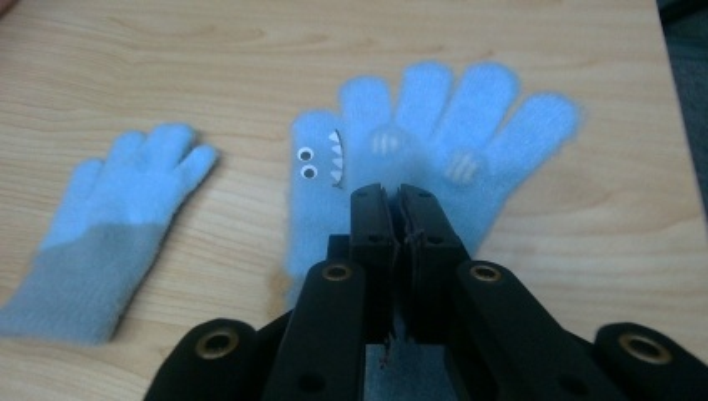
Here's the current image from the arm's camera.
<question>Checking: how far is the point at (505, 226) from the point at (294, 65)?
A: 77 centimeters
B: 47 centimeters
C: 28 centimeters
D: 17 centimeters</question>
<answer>D</answer>
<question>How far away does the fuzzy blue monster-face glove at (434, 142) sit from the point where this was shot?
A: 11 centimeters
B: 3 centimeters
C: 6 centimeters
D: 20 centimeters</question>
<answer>D</answer>
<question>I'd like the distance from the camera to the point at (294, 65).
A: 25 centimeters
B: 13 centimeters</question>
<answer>A</answer>
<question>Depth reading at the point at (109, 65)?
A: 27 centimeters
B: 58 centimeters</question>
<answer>A</answer>
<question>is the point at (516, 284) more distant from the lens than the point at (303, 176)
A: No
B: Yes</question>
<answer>A</answer>
